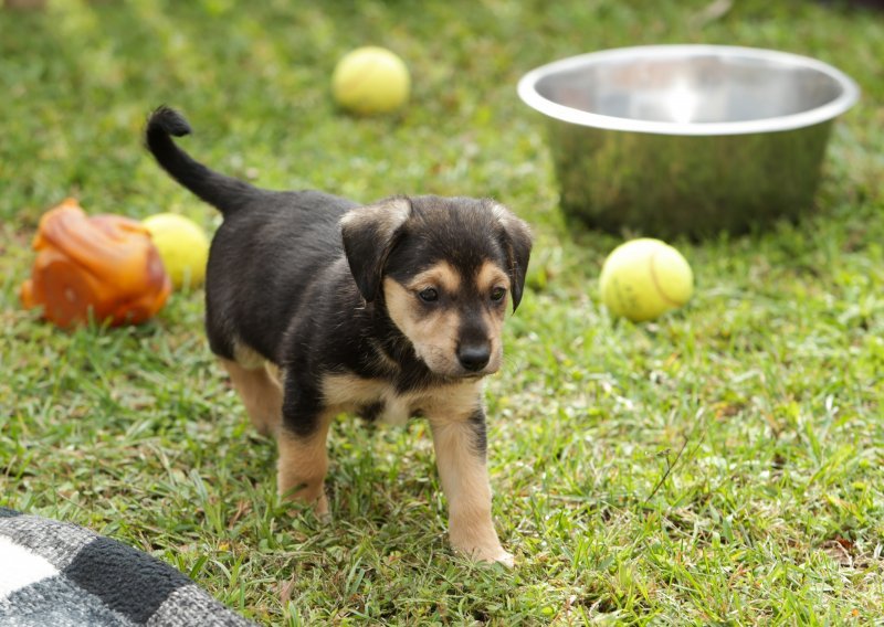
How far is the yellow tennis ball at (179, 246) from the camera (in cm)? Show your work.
Opposite edges: (162, 212), (199, 286)
Actual size ≈ 36.0 cm
Apparent size = √((199 − 162)² + (286 − 212)²) = 83 px
Focal length ≈ 1070 px
Depth = focal length × actual size / apparent size = 1070 × 36.0 / 83 = 464.1 cm
